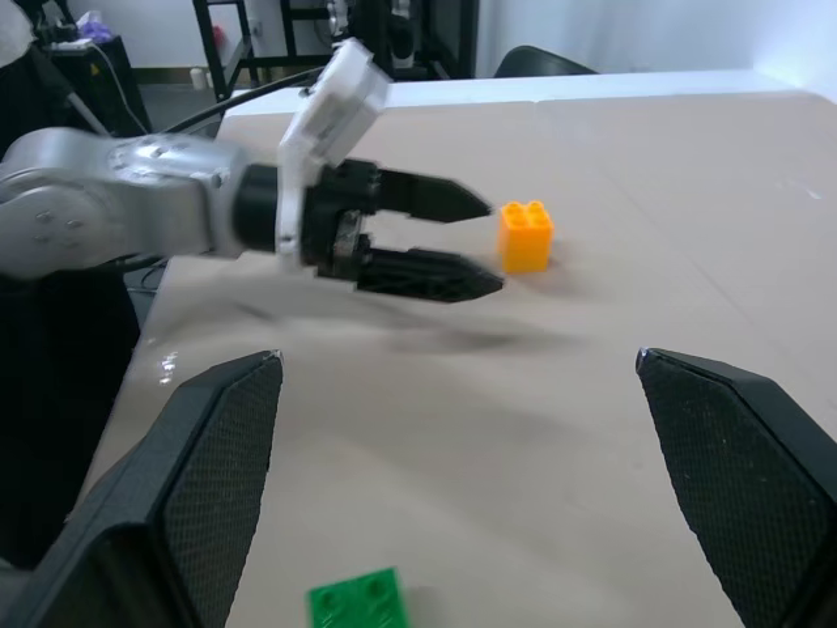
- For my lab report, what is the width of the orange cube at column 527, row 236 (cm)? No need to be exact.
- 4 centimetres.
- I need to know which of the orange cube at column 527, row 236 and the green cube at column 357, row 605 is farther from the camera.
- The orange cube.
